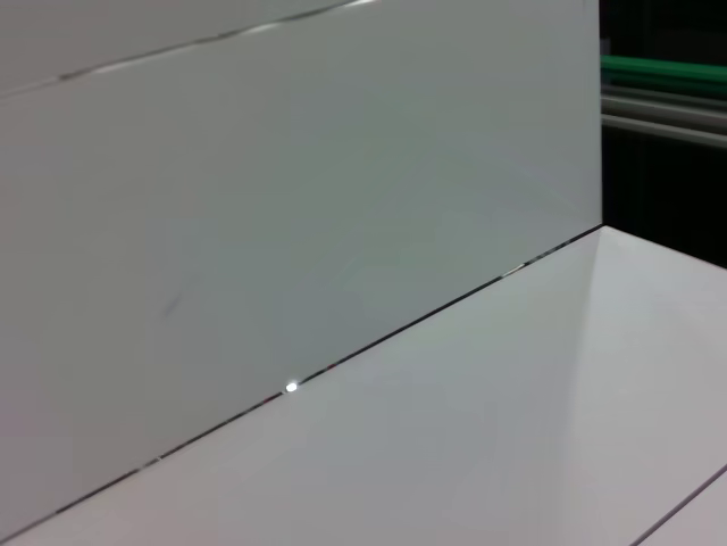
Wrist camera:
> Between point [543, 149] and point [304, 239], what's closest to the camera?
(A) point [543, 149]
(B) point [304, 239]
B
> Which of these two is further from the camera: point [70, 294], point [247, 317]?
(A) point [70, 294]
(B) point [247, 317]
B
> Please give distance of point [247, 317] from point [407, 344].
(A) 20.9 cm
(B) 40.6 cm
A
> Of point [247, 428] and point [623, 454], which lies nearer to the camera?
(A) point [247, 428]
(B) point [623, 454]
B
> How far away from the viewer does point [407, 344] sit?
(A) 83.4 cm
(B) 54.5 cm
A
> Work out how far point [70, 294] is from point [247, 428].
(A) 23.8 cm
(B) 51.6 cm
A
